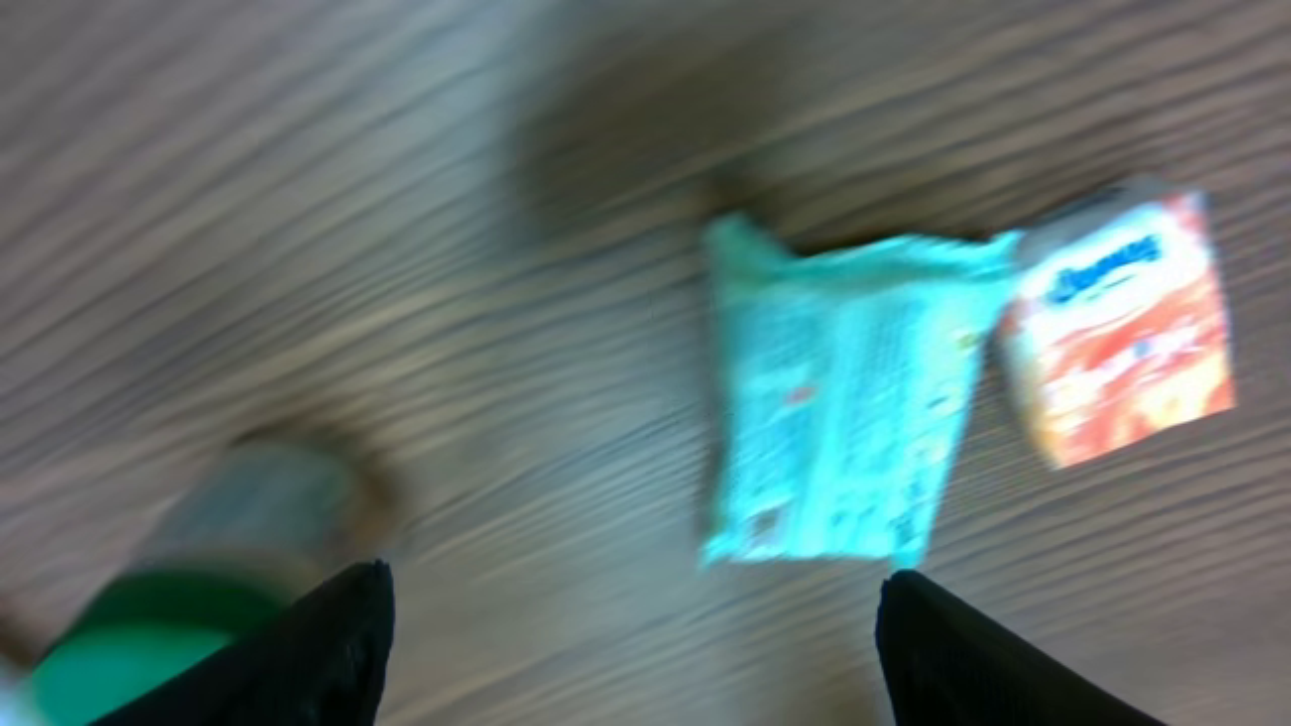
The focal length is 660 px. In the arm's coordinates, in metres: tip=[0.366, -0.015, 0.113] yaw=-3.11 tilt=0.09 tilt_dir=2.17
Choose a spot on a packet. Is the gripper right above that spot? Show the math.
Packet: pixel (1114, 331)
Where the gripper would land: (624, 290)
Gap right in the picture ≈ 0.132 m
Gap up in the picture ≈ -0.001 m
Picture right, in the arm's axes = (cos(yaw), sin(yaw)) = (cos(-3.11), sin(-3.11)) = (-1.000, -0.032)
Picture up, in the arm's axes = (-sin(yaw), cos(yaw)) = (0.032, -1.000)
Move = gap right × picture right + gap up × picture up = 0.132 × (-1.000, -0.032) + (-0.001) × (0.032, -1.000) = (-0.132, -0.003) m
Target = tip + move = (0.366, -0.015) + (-0.132, -0.003) = (0.234, -0.018) m
Distance to move = √((-0.132)² + (-0.003)²) = 0.132 m
Lined up (within 0.02 m)? 0.132 ≥ 0.02, so no
